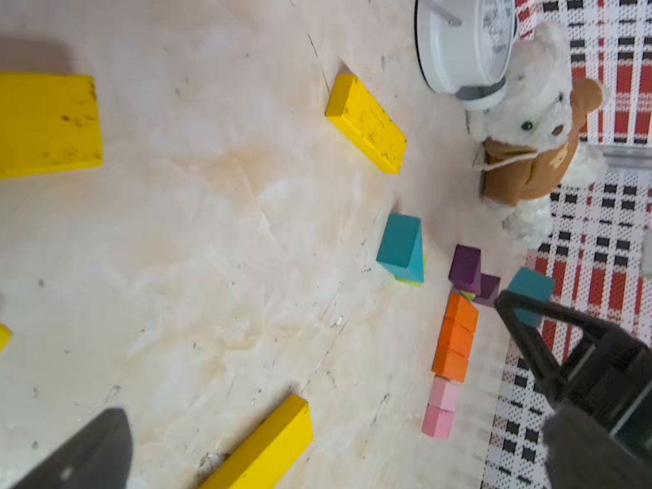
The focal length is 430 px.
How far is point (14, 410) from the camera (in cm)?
14.9
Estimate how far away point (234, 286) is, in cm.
22.8
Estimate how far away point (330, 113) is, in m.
0.271
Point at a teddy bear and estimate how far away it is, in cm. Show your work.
Location: (536, 153)
Endpoints: (482, 196), (586, 78)
Size in pixels = sqrt((586 - 482)**2 + (196 - 78)**2) = 157 px
Actual size ~ 19.1 cm
Depth = focal length * actual size / size in pixels = 430 * 19.1 / 157 = 52.3 cm
